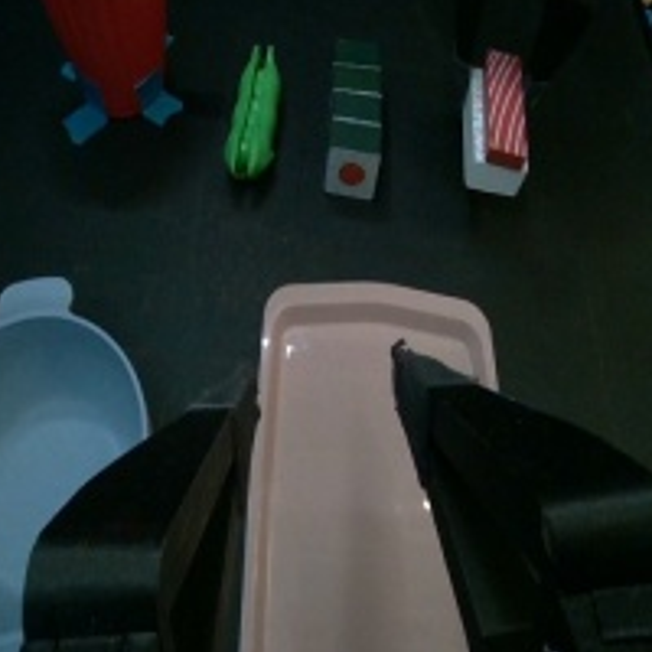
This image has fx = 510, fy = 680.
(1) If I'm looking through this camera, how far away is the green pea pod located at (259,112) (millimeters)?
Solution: About 374 millimeters
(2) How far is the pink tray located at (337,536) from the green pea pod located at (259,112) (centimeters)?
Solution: About 23.0 centimeters
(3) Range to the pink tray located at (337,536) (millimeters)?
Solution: About 296 millimeters
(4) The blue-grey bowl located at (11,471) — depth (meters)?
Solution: About 0.281 meters
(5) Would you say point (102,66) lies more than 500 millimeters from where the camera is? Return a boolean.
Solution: False
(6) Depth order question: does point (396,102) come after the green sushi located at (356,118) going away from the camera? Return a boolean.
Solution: True
